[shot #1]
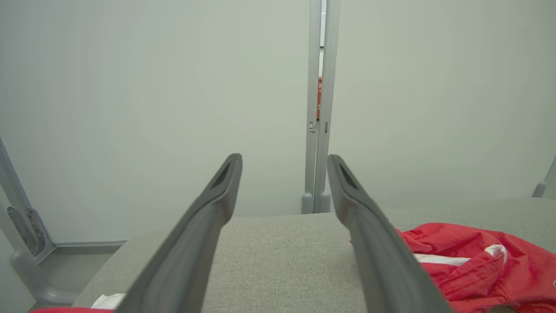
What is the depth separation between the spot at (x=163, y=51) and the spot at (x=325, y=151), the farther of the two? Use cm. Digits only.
13.1

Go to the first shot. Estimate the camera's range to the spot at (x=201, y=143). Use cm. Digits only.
68.0

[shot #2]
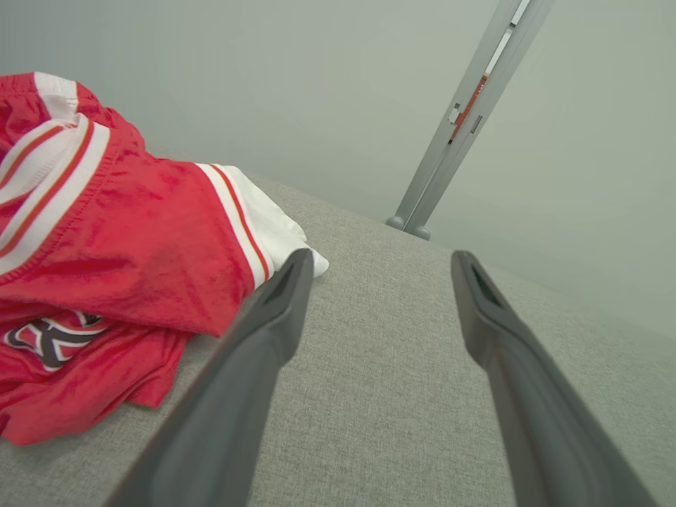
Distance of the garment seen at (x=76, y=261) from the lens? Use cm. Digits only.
17.4

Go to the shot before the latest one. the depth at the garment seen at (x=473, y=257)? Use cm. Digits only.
27.4

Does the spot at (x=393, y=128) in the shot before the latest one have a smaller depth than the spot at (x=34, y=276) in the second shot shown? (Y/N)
N

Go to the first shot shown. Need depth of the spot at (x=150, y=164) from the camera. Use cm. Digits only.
69.4

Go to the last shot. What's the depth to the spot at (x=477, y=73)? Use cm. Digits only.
57.8

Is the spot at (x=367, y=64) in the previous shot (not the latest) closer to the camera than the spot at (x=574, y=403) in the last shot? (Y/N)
N

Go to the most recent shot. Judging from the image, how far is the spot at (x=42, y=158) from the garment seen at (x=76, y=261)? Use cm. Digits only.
6.0

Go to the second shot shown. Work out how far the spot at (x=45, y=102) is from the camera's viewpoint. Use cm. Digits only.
19.2

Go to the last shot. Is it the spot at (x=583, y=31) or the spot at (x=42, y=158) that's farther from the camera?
spot at (x=583, y=31)

